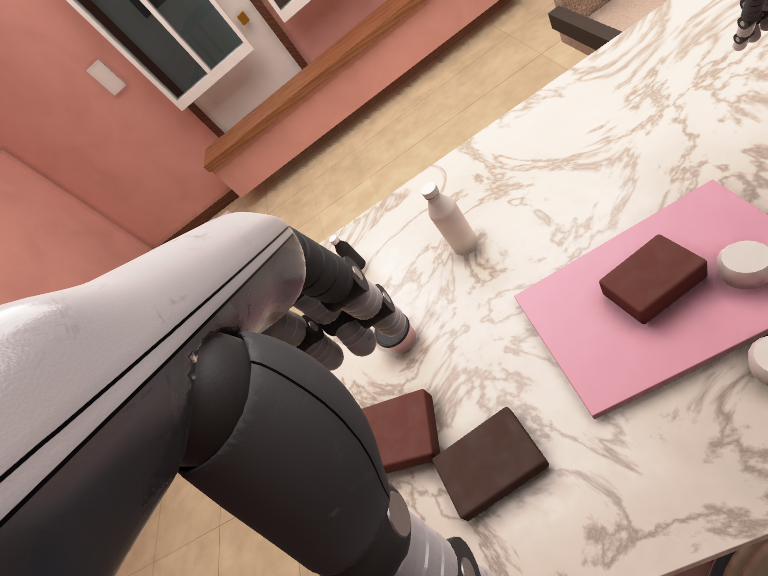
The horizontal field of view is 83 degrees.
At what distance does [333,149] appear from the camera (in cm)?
357.1

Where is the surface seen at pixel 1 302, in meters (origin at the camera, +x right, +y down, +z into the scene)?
(-2.392, 0.091, 2.715)

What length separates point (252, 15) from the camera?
3.15 m

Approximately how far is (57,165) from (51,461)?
14.654 feet

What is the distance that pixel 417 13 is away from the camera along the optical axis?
3057 mm

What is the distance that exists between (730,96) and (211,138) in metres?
3.63

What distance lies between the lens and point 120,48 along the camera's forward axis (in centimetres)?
290.9

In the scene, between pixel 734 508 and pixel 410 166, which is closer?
pixel 734 508

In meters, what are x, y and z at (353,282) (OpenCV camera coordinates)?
(-0.016, -0.003, 0.222)

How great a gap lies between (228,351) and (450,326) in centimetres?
94.3

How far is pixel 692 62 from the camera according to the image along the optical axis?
3.470 ft

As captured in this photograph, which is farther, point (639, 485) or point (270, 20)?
point (270, 20)

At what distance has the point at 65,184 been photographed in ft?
11.99

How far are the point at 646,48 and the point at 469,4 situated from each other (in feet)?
7.79

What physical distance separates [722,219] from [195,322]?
0.97 m

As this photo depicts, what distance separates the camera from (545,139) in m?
1.19

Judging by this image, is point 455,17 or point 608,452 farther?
point 455,17

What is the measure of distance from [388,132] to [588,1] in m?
1.65

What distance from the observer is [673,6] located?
1.20 meters

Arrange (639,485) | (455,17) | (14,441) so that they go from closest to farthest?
(14,441), (639,485), (455,17)

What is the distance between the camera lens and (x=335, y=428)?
0.11 meters

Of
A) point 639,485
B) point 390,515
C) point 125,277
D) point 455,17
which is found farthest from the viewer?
point 455,17

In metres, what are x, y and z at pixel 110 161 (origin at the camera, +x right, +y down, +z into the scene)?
(-2.278, -1.054, 3.617)
